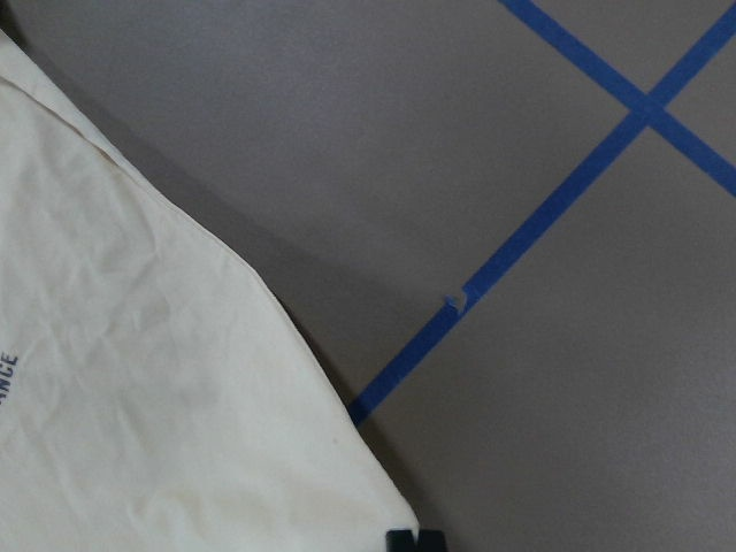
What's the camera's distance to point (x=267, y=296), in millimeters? approx. 260 mm
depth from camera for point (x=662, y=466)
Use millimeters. approx. 236 mm
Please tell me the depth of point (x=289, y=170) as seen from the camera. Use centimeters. approx. 27 cm
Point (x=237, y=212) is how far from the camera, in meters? approx. 0.28 m
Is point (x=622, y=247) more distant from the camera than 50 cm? no
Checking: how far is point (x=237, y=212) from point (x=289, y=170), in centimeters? approx. 3 cm
